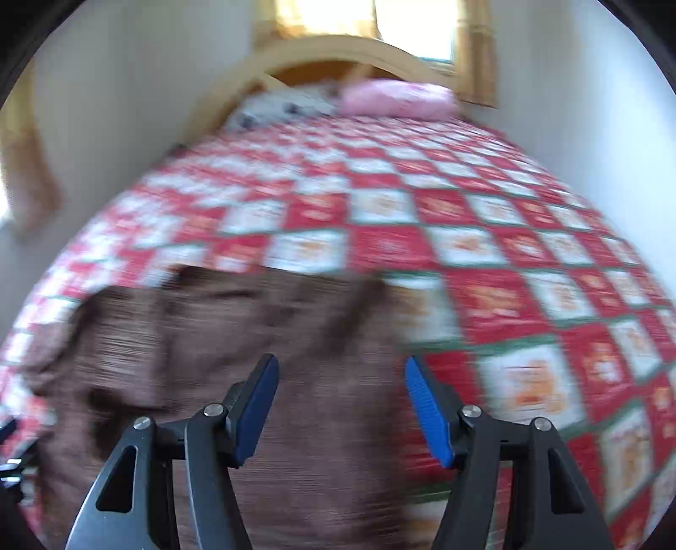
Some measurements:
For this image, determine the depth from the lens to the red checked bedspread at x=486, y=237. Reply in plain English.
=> Its depth is about 287 mm.
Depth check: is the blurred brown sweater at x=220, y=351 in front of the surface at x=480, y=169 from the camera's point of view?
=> Yes
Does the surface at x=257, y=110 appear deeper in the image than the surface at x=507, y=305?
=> Yes
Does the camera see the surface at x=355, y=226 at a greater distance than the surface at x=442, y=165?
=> No
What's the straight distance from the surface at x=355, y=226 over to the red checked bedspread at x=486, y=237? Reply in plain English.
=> Roughly 168 mm.
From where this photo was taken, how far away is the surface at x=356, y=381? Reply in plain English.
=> Close to 151 mm.
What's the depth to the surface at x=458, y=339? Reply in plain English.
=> 180 mm.
